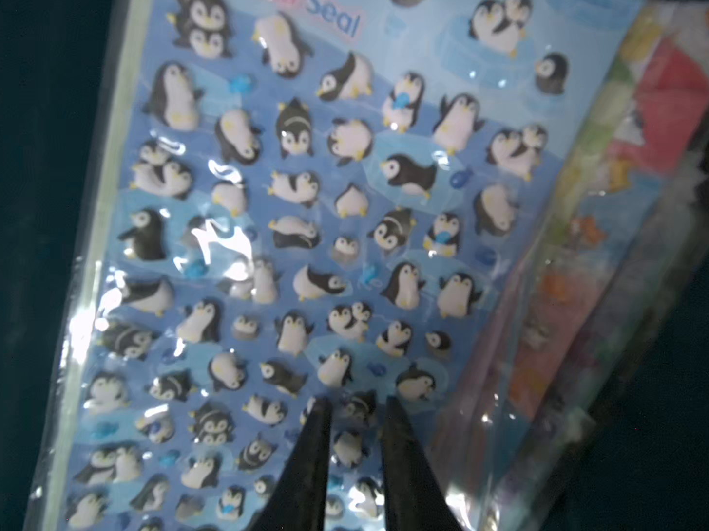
Input: Along the gripper's axis, how far is the blue penguin sheet at (299, 202) ahead of the jaws? Round it.
Output: 0.02m
Input: In the wrist view, how should the gripper be shifted to sit in line with the blue penguin sheet at (299, 202)?
a: left 0.02m / up 0.06m
b: left 0.02m / down 0.06m
Output: a
